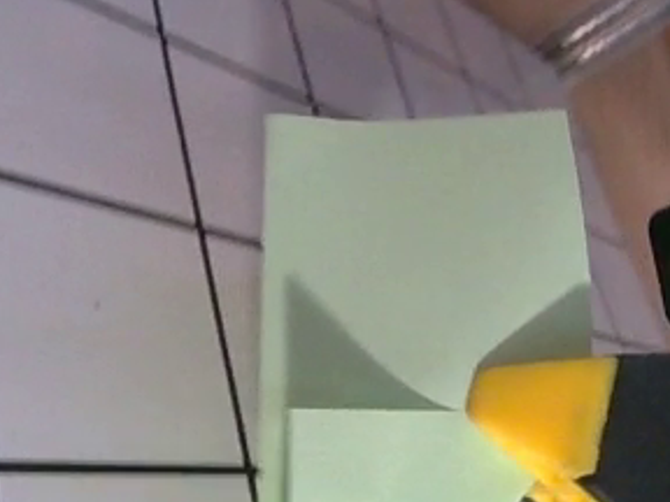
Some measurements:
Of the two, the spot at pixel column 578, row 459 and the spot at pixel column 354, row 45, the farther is the spot at pixel column 354, row 45.
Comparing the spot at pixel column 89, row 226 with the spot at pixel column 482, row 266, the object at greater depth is the spot at pixel column 89, row 226.
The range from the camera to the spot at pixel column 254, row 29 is 18.8 inches.
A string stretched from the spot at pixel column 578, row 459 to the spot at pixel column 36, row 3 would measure 10.5 inches.
